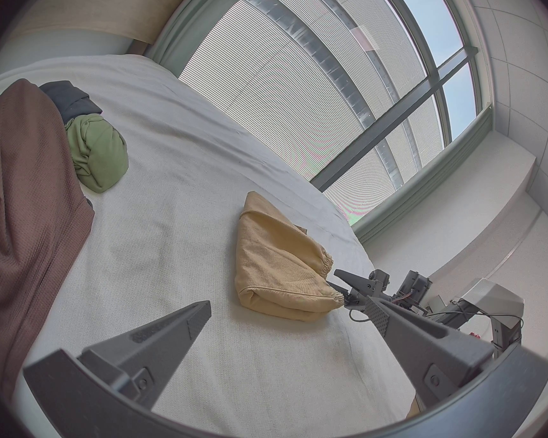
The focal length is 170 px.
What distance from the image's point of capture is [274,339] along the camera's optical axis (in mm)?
206

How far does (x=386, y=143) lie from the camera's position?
1208 mm

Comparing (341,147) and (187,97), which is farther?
(341,147)

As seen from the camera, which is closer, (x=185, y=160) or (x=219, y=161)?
(x=185, y=160)

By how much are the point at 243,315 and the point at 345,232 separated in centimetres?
96.4

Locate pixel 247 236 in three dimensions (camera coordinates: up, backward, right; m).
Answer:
(-0.028, -0.266, -0.043)

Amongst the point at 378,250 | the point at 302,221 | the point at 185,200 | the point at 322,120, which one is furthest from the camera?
the point at 378,250

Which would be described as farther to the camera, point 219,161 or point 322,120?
point 322,120

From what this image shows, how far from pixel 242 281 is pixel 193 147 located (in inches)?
13.66

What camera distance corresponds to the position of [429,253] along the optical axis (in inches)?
52.55

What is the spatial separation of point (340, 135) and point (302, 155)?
1.204 feet

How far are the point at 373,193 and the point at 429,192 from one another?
798 mm

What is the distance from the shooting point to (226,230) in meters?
0.288

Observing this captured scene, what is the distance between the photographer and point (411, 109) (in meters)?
0.962

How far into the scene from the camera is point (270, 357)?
0.593 ft

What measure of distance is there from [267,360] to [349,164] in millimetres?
1446

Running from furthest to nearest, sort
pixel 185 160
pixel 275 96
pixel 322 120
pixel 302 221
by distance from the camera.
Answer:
pixel 322 120 → pixel 275 96 → pixel 302 221 → pixel 185 160

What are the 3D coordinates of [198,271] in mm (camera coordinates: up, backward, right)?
(-68, -202, -99)

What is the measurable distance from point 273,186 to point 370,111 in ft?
4.000

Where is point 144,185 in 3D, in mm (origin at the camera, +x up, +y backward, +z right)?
(52, -216, -199)

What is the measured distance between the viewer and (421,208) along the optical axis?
1529 millimetres

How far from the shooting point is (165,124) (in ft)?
1.108

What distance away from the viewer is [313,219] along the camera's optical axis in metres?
0.686
